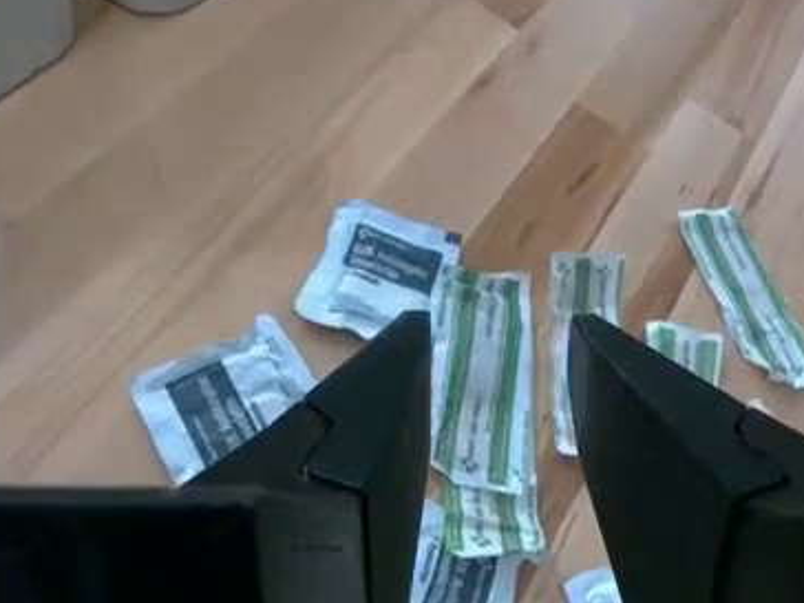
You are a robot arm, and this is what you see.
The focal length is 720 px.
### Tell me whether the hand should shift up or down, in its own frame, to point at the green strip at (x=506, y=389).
In the tool frame, the vertical direction toward the green strip at (x=506, y=389) is down.

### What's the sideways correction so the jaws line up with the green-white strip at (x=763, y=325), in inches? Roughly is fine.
Taken left-right from the claw, the green-white strip at (x=763, y=325) is located 5 inches right.

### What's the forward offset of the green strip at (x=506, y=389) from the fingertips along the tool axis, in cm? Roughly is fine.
The fingertips would draw level with the green strip at (x=506, y=389) after a forward move of 13 centimeters.

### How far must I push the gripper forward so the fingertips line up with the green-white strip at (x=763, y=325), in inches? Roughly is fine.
Moving straight along its axis, the tool tip reaches the level of the green-white strip at (x=763, y=325) after 7 inches.

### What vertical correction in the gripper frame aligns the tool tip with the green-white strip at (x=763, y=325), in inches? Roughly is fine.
The up/down move of the end effector in its own frame that lines it up with the green-white strip at (x=763, y=325) is 4 inches down.

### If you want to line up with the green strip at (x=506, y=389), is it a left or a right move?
To center on the green strip at (x=506, y=389), the arm must translate right.

